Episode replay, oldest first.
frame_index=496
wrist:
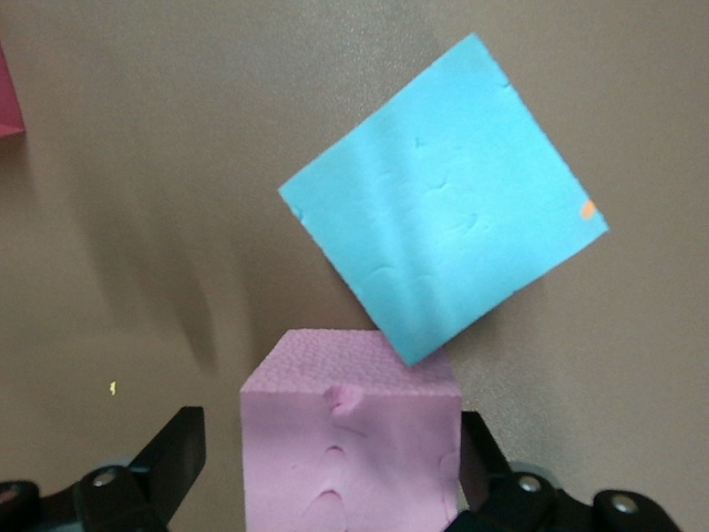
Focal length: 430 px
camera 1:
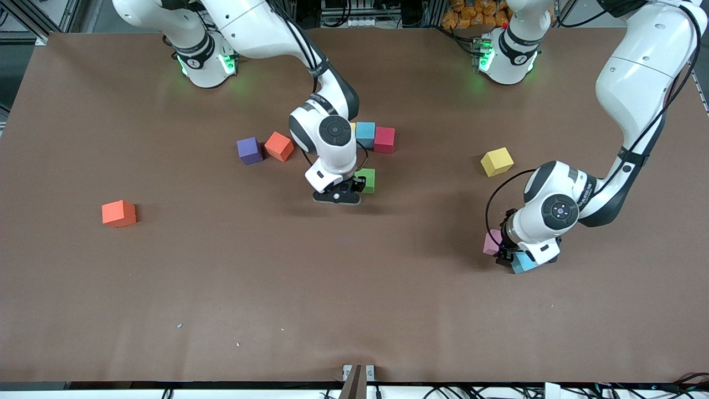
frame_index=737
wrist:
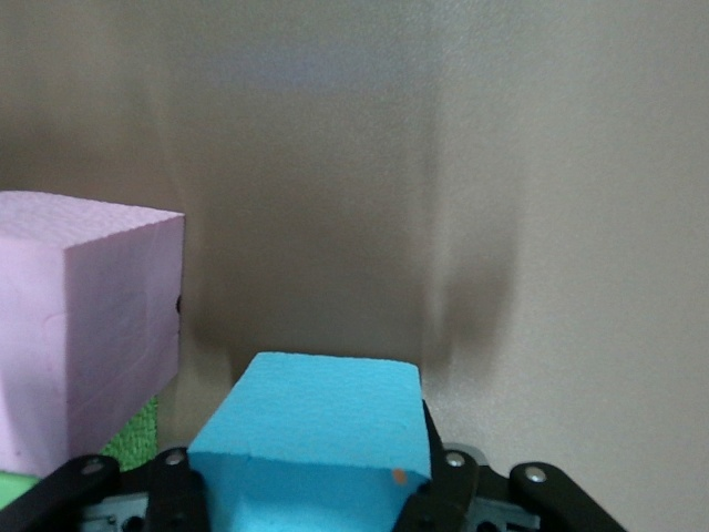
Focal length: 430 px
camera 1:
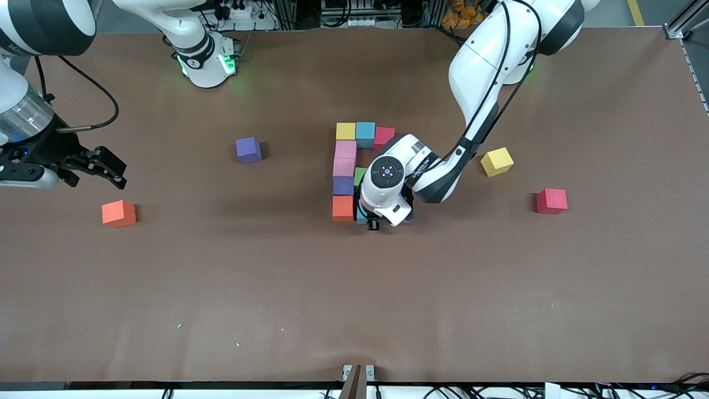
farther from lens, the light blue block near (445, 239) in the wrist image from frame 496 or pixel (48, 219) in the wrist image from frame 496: pixel (48, 219) in the wrist image from frame 496
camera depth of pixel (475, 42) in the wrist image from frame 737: 13.0cm
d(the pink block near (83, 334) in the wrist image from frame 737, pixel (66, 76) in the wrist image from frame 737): 9.2cm
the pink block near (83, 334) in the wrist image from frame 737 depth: 10.5cm
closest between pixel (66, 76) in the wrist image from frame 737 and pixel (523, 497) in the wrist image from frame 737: pixel (523, 497) in the wrist image from frame 737
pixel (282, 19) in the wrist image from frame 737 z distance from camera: 13.2cm
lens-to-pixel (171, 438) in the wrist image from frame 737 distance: 17.0cm
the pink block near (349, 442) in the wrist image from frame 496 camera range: 11.1cm
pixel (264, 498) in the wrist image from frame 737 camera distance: 9.8cm
